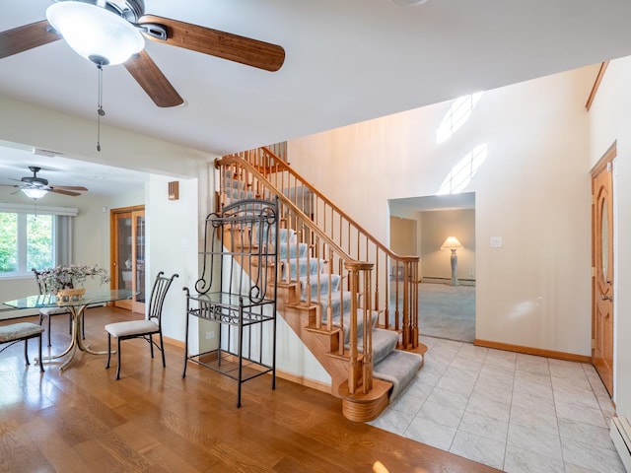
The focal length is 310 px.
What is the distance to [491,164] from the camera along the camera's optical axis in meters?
4.06

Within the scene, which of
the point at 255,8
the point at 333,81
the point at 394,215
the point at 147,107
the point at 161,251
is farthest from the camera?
the point at 394,215

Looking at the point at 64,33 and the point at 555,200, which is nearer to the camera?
the point at 64,33

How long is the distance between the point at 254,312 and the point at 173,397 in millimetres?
1062

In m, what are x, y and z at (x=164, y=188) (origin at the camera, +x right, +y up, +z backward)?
(-1.99, 0.63, -4.09)

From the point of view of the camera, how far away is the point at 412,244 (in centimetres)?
999

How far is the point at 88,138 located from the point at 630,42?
3813 mm

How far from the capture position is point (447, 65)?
6.11 ft

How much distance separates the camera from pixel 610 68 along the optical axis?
259 cm

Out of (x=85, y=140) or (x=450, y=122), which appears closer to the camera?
(x=85, y=140)

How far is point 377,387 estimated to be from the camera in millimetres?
2539

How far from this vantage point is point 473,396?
273 cm

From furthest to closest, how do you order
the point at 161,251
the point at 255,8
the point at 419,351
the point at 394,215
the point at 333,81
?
the point at 394,215 → the point at 161,251 → the point at 419,351 → the point at 333,81 → the point at 255,8

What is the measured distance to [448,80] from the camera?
6.66ft

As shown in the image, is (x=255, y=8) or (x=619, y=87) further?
(x=619, y=87)

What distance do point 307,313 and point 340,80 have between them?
6.39 feet

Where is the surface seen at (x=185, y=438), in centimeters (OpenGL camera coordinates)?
(-90, -139, -214)

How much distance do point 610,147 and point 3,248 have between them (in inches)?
339

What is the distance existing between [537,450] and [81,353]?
464 cm

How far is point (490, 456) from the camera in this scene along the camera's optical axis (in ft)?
6.49

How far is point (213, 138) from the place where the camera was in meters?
3.19

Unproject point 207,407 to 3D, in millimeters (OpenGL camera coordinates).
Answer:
(-888, -1406, -2549)

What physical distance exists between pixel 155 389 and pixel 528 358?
160 inches
